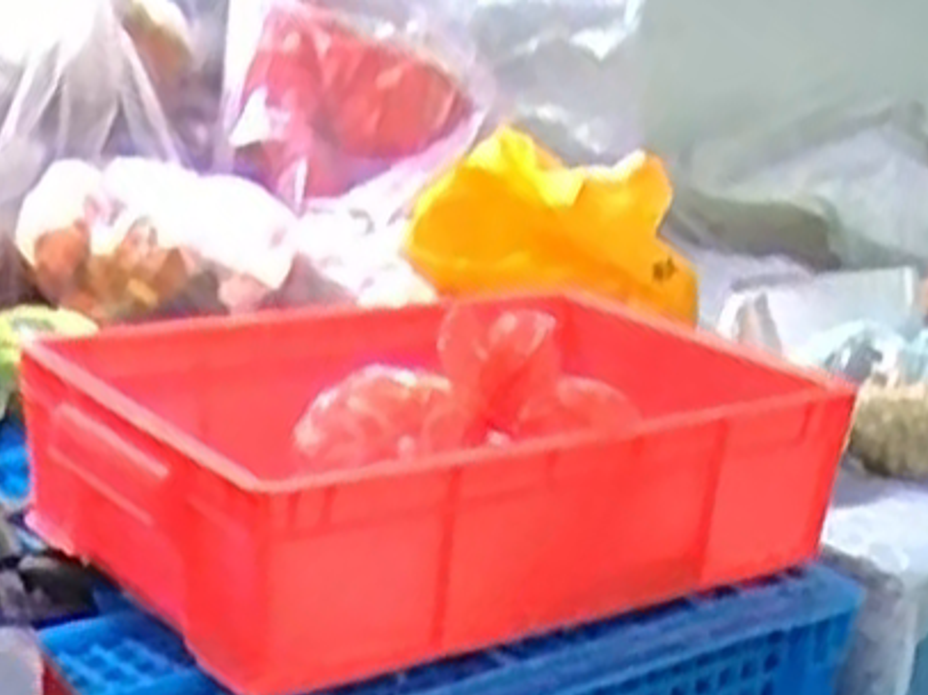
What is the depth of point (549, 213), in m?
1.181
